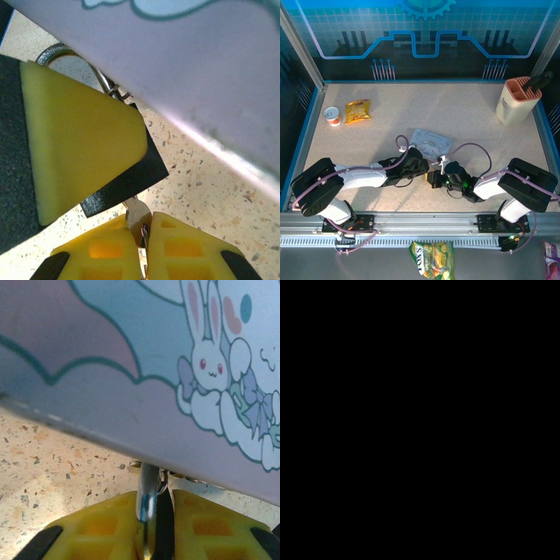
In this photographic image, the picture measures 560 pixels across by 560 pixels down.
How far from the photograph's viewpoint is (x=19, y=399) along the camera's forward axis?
1.43 inches

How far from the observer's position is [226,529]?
64mm

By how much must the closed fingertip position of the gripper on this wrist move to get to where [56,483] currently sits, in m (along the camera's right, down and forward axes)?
(-0.047, -0.003, 0.021)

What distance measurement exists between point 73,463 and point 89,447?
1.1cm

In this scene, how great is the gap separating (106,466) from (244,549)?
0.086 metres

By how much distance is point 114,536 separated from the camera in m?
0.059

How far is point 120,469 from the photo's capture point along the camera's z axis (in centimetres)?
13.2

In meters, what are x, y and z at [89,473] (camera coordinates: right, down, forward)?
(-0.027, 0.029, 0.122)

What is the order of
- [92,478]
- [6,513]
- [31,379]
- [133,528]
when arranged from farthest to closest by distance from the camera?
[92,478] → [6,513] → [133,528] → [31,379]

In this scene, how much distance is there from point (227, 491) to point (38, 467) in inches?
5.89

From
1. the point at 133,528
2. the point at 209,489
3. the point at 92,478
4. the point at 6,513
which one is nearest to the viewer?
the point at 133,528

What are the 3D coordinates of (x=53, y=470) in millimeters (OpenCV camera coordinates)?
(-42, 25, 113)

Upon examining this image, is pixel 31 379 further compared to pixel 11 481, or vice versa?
pixel 11 481

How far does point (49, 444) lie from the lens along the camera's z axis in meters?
0.111

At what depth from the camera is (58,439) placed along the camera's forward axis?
0.114m

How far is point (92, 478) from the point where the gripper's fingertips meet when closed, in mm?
44

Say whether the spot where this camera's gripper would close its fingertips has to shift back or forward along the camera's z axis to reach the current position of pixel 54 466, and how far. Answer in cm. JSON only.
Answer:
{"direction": "forward", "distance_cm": 2.0}

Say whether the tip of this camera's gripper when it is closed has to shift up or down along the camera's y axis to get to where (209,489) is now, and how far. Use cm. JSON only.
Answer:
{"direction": "down", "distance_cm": 2.0}

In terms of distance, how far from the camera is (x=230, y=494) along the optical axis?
7.47 inches

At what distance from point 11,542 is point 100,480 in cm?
4.7

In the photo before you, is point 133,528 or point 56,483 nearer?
point 133,528

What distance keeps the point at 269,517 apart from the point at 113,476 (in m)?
0.188

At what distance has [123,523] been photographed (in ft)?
0.215

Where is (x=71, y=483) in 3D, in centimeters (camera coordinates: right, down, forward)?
(-3.5, 3.2, 11.7)

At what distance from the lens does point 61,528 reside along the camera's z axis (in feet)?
0.208

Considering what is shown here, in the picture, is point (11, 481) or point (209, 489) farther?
point (209, 489)
